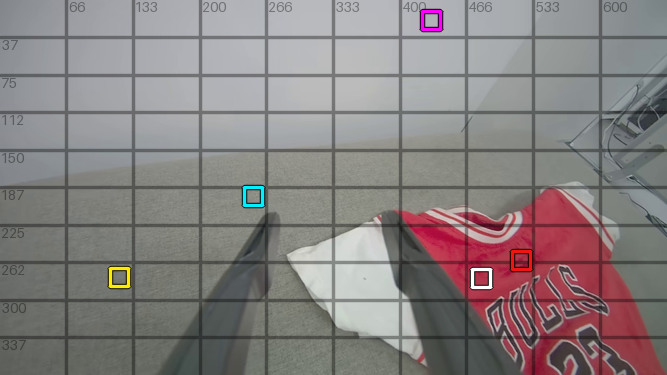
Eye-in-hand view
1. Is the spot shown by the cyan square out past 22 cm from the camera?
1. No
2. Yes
2
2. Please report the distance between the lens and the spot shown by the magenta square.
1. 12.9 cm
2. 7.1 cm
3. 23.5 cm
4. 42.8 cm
4
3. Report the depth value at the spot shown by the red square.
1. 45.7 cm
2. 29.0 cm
2
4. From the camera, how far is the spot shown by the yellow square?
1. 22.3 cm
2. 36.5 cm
1
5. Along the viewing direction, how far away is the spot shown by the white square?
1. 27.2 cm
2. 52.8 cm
1
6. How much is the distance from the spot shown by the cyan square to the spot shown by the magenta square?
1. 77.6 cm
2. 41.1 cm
2
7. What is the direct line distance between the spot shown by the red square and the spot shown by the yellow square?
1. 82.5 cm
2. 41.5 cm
2
